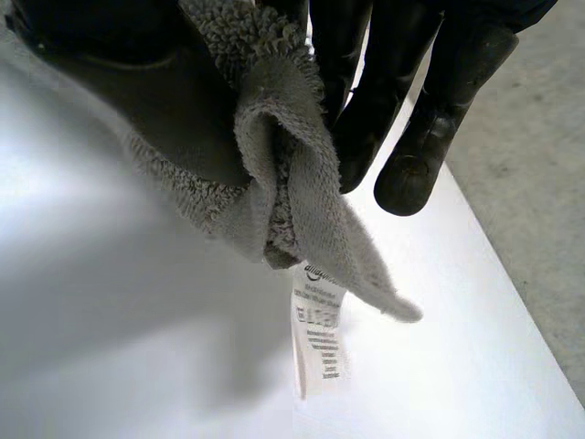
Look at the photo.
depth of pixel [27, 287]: 15.4 cm
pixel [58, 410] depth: 14.4 cm
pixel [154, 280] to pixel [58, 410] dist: 6.8 cm
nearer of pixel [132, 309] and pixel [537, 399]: pixel [132, 309]
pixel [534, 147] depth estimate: 57.0 cm
